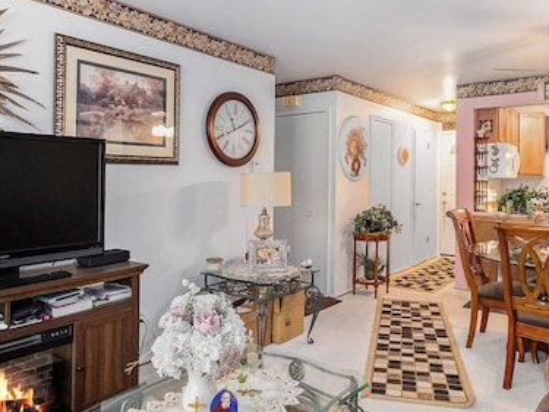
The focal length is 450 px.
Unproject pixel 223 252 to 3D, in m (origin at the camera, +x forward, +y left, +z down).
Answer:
(3.83, 0.42, 0.39)

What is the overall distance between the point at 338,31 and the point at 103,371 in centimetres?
280

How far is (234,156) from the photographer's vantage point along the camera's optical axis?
12.8ft

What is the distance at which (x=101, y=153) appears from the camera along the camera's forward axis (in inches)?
103

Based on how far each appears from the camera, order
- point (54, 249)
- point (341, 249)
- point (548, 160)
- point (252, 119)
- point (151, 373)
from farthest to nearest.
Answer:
point (548, 160) > point (341, 249) > point (252, 119) > point (151, 373) > point (54, 249)

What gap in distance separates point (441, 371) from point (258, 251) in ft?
5.05

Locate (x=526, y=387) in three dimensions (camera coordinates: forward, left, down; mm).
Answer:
(2725, -1590, 1145)

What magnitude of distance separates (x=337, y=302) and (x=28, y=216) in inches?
127

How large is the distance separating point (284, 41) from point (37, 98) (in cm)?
193

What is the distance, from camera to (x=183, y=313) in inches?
62.9

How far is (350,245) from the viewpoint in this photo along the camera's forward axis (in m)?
5.23

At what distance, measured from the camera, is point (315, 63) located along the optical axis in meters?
4.39

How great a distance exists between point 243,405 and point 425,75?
4.07 metres

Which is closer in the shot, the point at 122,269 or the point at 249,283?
the point at 122,269

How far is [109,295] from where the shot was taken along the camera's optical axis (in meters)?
2.59

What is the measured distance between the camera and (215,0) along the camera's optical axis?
116 inches

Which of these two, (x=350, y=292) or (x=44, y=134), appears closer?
(x=44, y=134)

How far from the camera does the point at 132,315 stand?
2691mm

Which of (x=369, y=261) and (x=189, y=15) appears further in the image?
(x=369, y=261)

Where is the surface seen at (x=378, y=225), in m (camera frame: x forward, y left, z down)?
(4.95, -1.17, 0.21)

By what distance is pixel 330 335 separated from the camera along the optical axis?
3.77 m

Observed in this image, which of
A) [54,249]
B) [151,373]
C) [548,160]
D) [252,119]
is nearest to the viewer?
[54,249]

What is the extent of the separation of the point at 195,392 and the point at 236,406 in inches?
6.1
